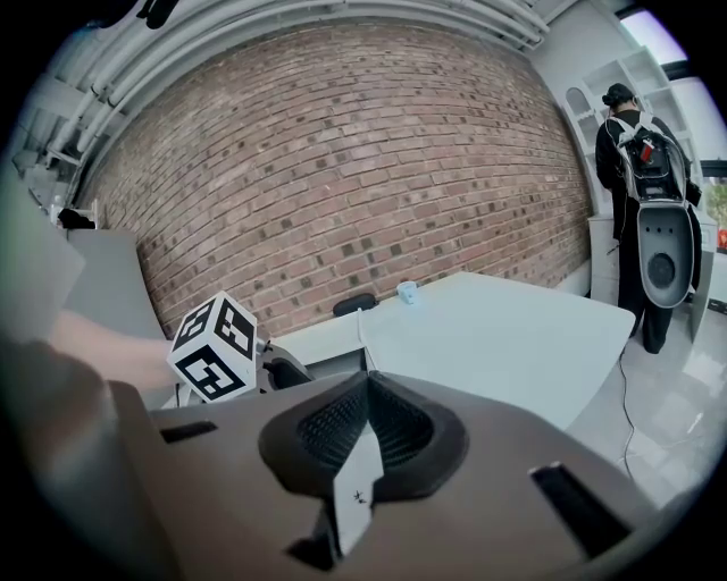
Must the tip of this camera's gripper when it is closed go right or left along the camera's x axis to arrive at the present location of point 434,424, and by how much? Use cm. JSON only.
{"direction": "right", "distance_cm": 3.2}

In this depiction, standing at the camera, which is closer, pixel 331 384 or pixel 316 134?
pixel 331 384

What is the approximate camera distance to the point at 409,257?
26.18 inches

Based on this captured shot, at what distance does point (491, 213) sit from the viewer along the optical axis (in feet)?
2.220

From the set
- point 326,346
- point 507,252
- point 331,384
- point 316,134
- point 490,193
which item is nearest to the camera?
point 331,384

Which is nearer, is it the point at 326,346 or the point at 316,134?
the point at 326,346

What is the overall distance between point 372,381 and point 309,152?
76.3 cm

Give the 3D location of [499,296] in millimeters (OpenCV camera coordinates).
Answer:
(341, 21, 377)

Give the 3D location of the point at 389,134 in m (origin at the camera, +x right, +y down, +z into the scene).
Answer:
(0.093, -0.631, 0.560)

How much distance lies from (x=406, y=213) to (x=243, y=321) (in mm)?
642

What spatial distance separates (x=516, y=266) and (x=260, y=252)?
1218 millimetres

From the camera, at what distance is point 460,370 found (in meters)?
0.229

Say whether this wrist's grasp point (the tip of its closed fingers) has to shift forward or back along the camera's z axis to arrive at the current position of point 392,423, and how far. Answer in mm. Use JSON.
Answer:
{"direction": "back", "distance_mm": 30}

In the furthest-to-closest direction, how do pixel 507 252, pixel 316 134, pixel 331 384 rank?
pixel 507 252 → pixel 316 134 → pixel 331 384

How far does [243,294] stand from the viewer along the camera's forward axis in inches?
23.92

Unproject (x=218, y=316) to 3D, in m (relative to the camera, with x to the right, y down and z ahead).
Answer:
(-0.137, 0.026, 0.129)

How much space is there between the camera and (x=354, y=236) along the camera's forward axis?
0.625m

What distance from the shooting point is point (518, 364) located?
187 millimetres

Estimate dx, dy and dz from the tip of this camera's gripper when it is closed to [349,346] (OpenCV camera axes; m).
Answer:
(-0.021, 0.041, 0.162)

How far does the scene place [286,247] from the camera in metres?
0.599

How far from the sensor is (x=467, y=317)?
1.168 ft

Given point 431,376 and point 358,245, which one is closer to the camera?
point 431,376

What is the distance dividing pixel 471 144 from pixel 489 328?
87.4 cm

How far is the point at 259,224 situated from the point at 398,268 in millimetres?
564

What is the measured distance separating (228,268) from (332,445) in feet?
2.485

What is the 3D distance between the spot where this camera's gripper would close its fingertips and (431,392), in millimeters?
50

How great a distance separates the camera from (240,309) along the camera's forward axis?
0.167m
